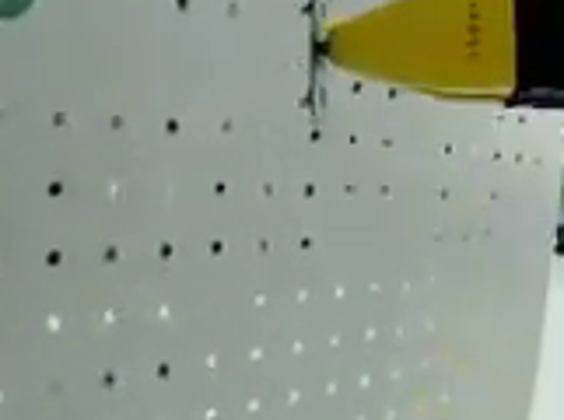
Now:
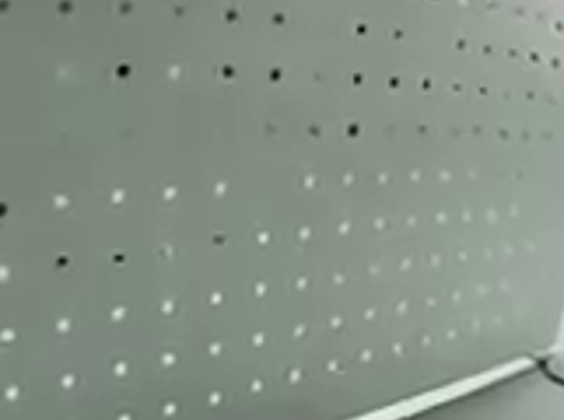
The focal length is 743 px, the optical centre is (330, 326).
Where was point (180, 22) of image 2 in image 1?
[113, 199]
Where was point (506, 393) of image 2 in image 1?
out of view
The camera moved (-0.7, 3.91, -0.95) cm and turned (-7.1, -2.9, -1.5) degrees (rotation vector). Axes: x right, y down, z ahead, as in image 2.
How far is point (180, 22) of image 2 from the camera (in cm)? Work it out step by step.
In image 1: (113, 199)
Lens distortion: too large to triangulate
Depth ~ 28.4 cm
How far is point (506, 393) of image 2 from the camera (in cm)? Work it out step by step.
In image 1: out of view, so can't triangulate
Depth ~ 51.6 cm
